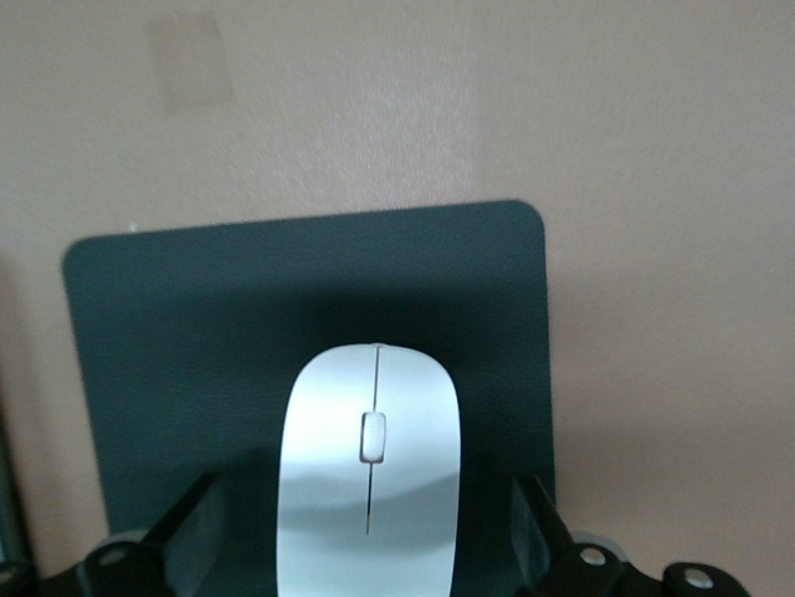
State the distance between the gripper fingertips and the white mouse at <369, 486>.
That's about 1.8cm.
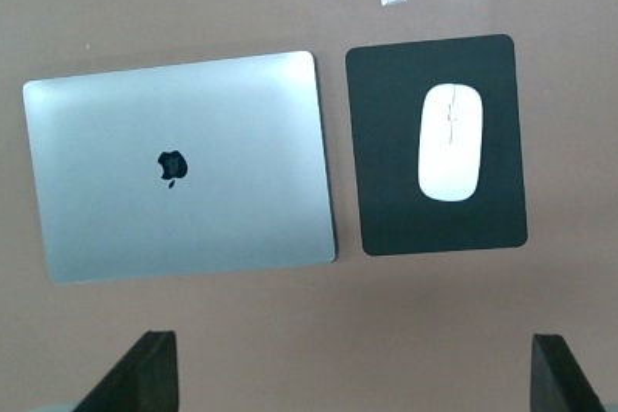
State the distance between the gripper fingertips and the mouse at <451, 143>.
That's about 42.3cm.
